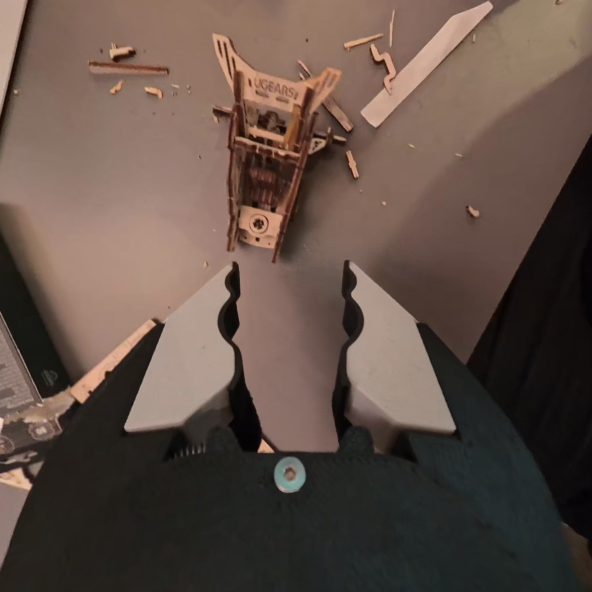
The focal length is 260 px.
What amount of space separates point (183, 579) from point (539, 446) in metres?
0.285

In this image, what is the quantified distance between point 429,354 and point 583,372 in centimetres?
21.5

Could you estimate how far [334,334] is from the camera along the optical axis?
8.08 inches

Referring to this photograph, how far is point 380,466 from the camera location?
0.167ft

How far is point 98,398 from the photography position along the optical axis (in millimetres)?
67

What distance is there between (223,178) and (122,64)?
0.098m

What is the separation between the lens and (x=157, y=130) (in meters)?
0.185

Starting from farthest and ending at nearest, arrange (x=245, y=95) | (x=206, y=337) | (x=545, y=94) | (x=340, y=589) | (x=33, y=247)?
1. (x=33, y=247)
2. (x=545, y=94)
3. (x=245, y=95)
4. (x=206, y=337)
5. (x=340, y=589)

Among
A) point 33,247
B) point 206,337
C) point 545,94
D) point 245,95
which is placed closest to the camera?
point 206,337

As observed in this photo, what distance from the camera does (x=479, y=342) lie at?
208mm

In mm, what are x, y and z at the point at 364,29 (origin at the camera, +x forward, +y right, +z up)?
(173, 46, 178)

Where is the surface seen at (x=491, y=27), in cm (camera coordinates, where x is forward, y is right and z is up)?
(17.2, 12.8, 17.6)

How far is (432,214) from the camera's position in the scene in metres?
0.190

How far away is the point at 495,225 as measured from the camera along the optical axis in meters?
0.190

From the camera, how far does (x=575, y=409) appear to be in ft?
0.672

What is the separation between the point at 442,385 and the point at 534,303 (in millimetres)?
188

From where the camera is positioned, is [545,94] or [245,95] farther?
[545,94]

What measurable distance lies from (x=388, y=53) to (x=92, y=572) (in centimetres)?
26.2

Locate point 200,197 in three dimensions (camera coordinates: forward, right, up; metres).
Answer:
(0.192, -0.071, 0.073)

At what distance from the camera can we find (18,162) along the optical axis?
19.0cm

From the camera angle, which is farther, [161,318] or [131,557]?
[161,318]

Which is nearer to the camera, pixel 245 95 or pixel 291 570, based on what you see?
pixel 291 570

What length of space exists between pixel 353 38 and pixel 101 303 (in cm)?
26.4
